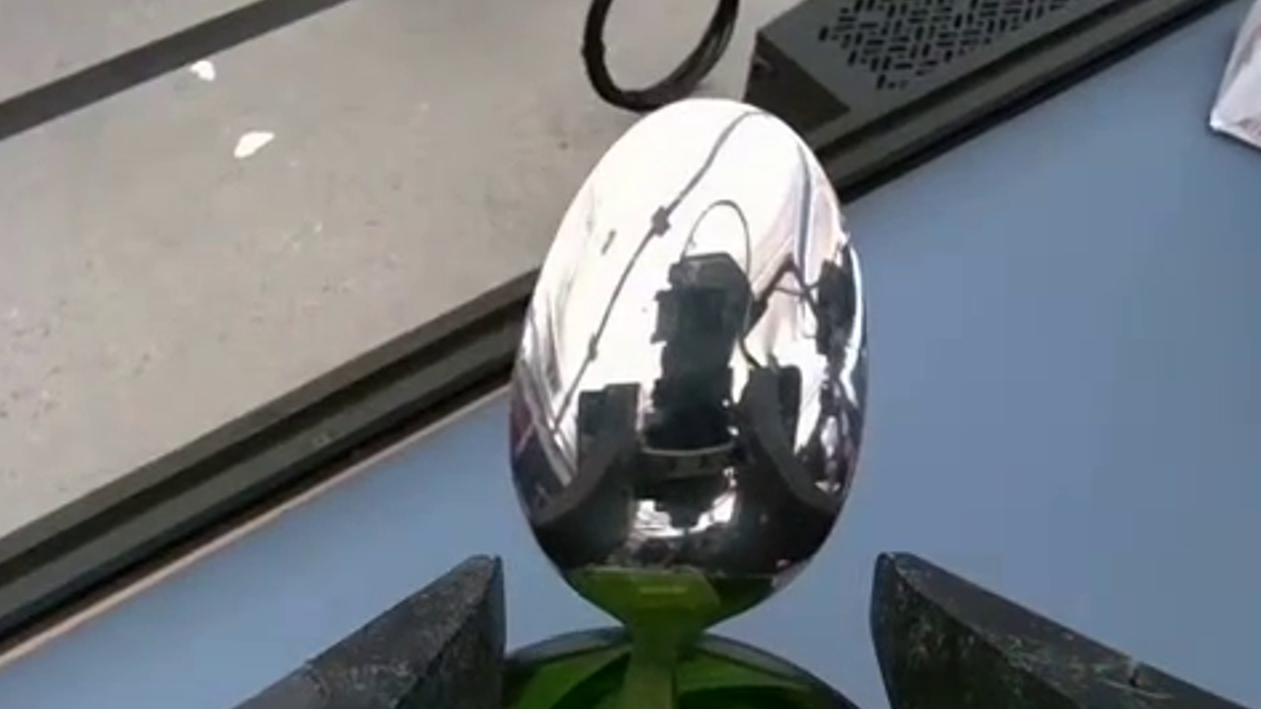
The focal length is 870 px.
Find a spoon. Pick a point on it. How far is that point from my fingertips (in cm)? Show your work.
Where the fingertips would meet: pixel (708, 594), depth ≈ 11.0 cm
Spoon: pixel (689, 366), depth ≈ 9.8 cm
Ahead = object depth - fingertip depth = 9.8 - 11.0 = -1.2 cm
Right of the fingertips ≈ -0.3 cm
Down from the fingertips ≈ -2.8 cm
Straight-line distance = sqrt(ahead^2 + right^2 + down^2) = sqrt((-1.2)^2 + (-0.3)^2 + (-2.8)^2) = 3.1 cm
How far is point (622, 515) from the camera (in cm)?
10.1
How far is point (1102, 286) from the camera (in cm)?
27.6
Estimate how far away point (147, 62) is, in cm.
123.6
